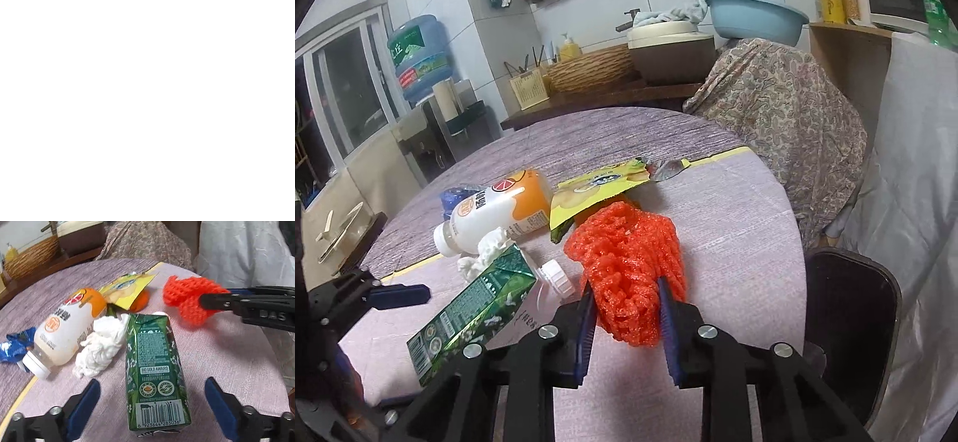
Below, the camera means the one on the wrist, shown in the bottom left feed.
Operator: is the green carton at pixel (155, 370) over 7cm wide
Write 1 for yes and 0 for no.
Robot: 0
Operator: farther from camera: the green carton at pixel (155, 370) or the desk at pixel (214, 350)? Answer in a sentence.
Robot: Between the green carton at pixel (155, 370) and the desk at pixel (214, 350), the one lying at greater depth is the desk.
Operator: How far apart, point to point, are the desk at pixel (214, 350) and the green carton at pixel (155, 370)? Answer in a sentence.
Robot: The estimated distance from the green carton at pixel (155, 370) to the desk at pixel (214, 350) is 10.2cm.
